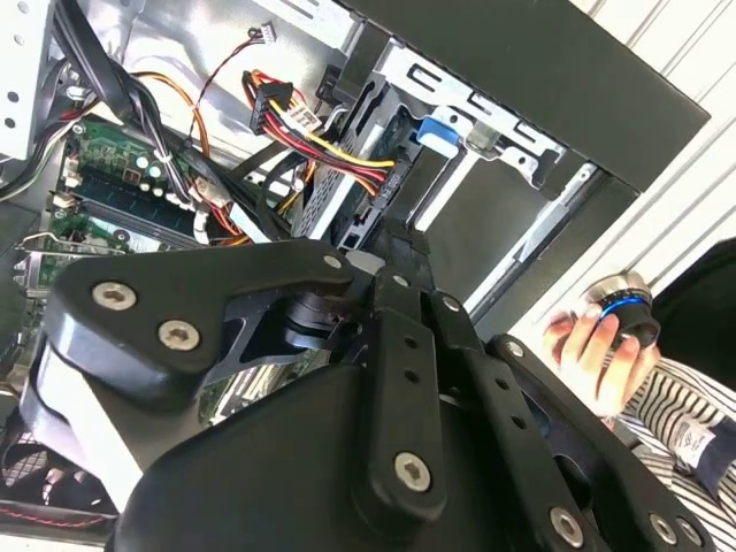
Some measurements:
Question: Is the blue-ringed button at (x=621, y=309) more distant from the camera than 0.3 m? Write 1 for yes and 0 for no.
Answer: 1

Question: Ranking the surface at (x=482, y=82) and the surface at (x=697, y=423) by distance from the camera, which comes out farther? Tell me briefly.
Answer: The surface at (x=697, y=423) is further away.

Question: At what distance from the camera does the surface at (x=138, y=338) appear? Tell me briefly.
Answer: 0.066 m.

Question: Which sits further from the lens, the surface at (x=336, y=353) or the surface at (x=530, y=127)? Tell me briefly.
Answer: The surface at (x=530, y=127).

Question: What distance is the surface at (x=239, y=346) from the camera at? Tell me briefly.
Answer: Close to 0.098 m.

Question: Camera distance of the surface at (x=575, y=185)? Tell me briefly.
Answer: Somewhere near 0.187 m.

